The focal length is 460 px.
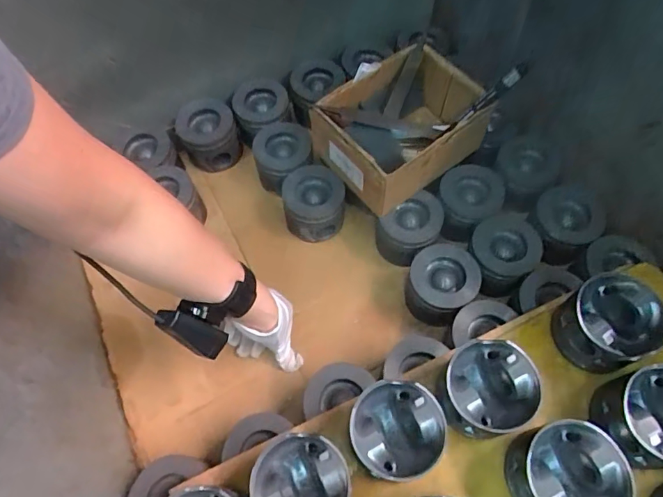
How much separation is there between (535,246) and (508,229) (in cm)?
4.5

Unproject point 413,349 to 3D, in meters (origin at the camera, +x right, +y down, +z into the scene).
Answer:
(0.098, 0.121, 0.556)

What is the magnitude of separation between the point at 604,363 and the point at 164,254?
0.456 meters

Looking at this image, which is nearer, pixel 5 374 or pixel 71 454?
pixel 5 374

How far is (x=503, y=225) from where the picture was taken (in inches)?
25.74

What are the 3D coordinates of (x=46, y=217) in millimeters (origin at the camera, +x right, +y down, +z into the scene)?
(-176, -19, 286)

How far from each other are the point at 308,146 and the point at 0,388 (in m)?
0.495

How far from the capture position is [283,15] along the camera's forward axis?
2.818ft

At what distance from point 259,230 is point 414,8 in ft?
1.670

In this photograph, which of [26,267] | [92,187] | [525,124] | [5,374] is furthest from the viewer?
[525,124]

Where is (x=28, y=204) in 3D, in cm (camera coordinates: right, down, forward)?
(-17.8, -2.6, 27.4)

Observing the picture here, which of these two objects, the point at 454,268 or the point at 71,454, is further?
the point at 454,268

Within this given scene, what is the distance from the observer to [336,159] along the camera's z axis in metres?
0.658

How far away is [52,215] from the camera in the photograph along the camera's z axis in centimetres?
28.7

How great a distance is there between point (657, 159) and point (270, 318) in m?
0.495

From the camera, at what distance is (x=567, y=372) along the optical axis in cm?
52.1

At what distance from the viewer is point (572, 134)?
0.676m

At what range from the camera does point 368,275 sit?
2.246ft

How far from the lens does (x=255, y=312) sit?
50.7 cm

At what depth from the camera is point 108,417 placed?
556 millimetres

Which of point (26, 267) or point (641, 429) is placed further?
point (26, 267)

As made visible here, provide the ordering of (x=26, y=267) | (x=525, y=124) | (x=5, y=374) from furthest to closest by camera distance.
(x=525, y=124), (x=26, y=267), (x=5, y=374)

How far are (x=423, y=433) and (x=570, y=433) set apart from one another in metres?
0.142
